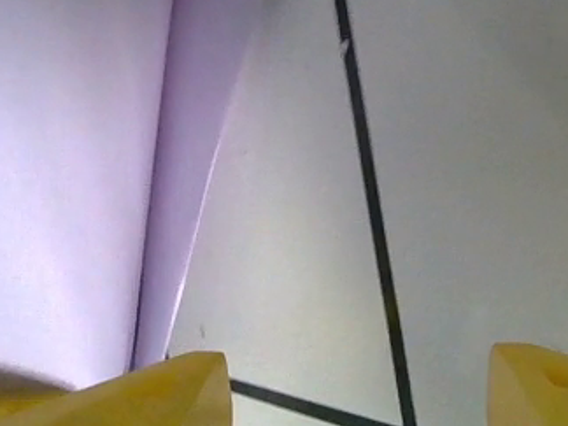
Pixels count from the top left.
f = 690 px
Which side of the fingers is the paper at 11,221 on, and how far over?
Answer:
left 7.1 centimetres
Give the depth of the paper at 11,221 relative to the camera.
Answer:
14.5 centimetres
